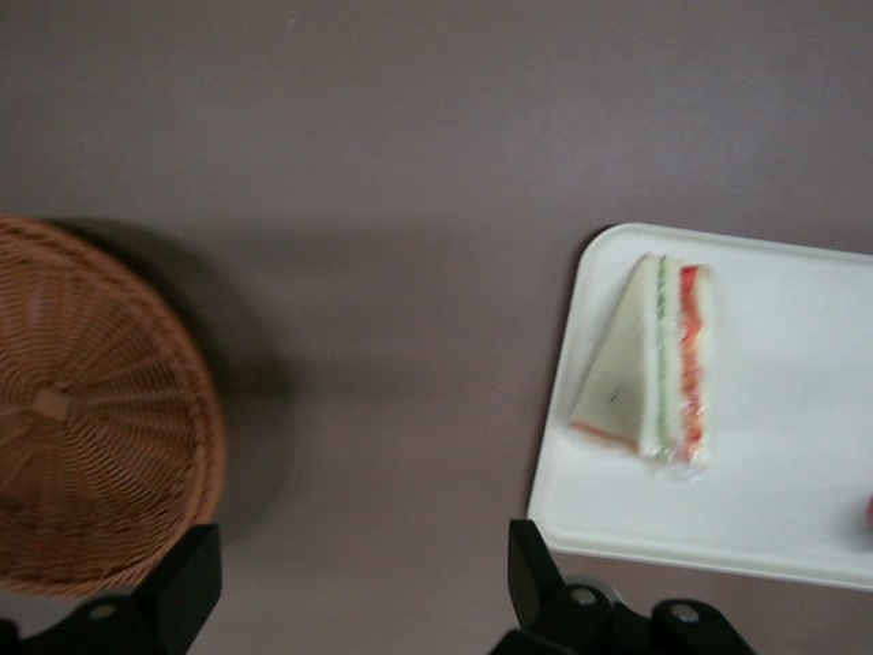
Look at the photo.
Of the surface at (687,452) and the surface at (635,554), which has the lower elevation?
surface at (635,554)
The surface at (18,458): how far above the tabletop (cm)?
1.9
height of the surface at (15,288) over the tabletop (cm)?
1.9
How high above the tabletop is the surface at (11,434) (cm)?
1.8
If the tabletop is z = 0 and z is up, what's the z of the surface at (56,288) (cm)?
1.9
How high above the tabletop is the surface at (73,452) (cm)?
1.8
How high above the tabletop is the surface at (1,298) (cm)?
1.9
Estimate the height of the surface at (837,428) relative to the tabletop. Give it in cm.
0.0
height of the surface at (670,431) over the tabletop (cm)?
2.5
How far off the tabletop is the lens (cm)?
38.0
